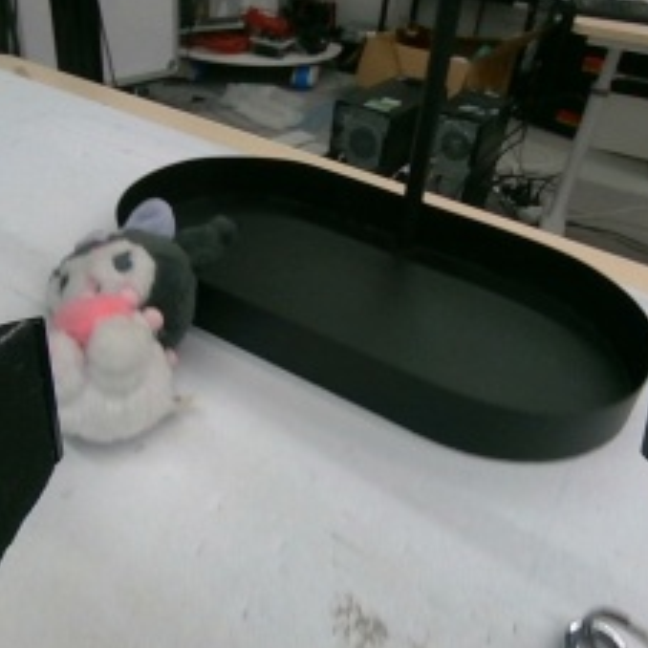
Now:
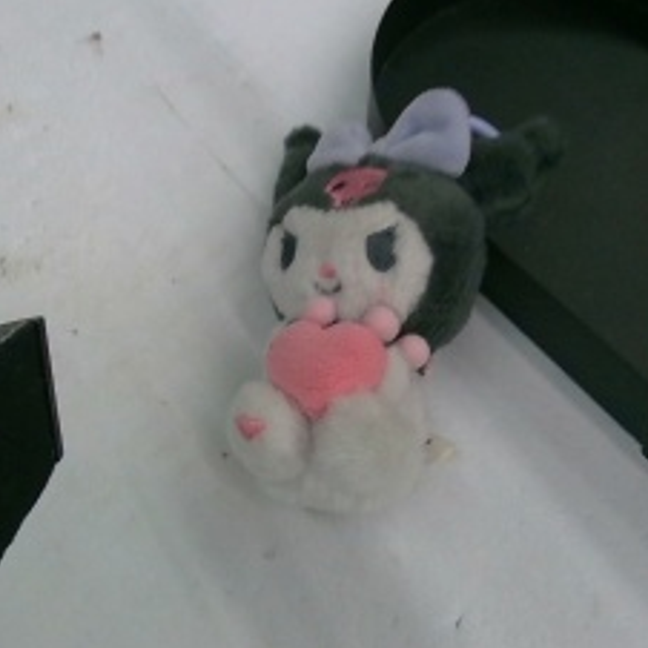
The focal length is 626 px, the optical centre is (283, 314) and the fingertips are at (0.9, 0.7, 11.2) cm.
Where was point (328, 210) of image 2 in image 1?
[87, 253]
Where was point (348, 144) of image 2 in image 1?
[99, 234]
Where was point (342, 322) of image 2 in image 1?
[102, 298]
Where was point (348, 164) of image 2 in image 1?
[101, 244]
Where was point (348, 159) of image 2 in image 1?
[99, 238]
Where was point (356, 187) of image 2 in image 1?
[106, 243]
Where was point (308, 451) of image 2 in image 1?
[85, 365]
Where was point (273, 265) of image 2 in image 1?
[54, 295]
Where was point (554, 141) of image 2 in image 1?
[227, 226]
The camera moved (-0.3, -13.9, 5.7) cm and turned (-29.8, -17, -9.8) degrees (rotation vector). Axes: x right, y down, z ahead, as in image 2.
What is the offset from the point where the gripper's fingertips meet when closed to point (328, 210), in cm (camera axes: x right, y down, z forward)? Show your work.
Same point in image 1: (87, 253)
Lens distortion: small
With the camera's turn undone = (87, 253) rotated by (29.8, 17, 9.8) degrees = (308, -142)
Parallax in y = -142 − 210 = -352 px
Pixels from centre = -142 − 314 = -456 px
Depth = (focal length × move down − pixels from centre × move ahead) ÷ parallax = (626 × (-13.9) − (-456) × 5.7) ÷ (-352) = (-8701.4 − (-2599.2)) ÷ (-352) = -6102.2 ÷ (-352) = 17.3 cm
Right of the camera = (x − centre x) × depth ÷ focal length = (328 − 283) × 17.3 ÷ 626 = 1.2 cm
Down from the camera = (y − centre y) × depth ÷ focal length = (210 − 314) × 17.3 ÷ 626 = -2.9 cm
Offset = (right, down, depth) − fingertips = (1.2, -2.9, 17.3) − (0.9, 0.7, 11.2) = (0.3, -3.6, 6.1) cm
Between the fingers? no
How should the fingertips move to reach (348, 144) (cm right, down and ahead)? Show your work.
Same point in image 1: (99, 234)
Lens distortion: small
With the camera's turn undone = (99, 234) rotated by (29.8, 17, 9.8) degrees = (324, -169)
Parallax in y = -169 − 144 = -313 px
Pixels from centre = -169 − 314 = -483 px
Depth = (focal length × move down − pixels from centre × move ahead) ÷ parallax = (626 × (-13.9) − (-483) × 5.7) ÷ (-313) = (-8701.4 − (-2753.1)) ÷ (-313) = -5948.3 ÷ (-313) = 19.0 cm
Right of the camera = (x − centre x) × depth ÷ focal length = (348 − 283) × 19.0 ÷ 626 = 2.0 cm
Down from the camera = (y − centre y) × depth ÷ focal length = (144 − 314) × 19.0 ÷ 626 = -5.2 cm
Offset = (right, down, depth) − fingertips = (2.0, -5.2, 19.0) − (0.9, 0.7, 11.2) = (1.1, -5.9, 7.8) cm
Between the fingers? no
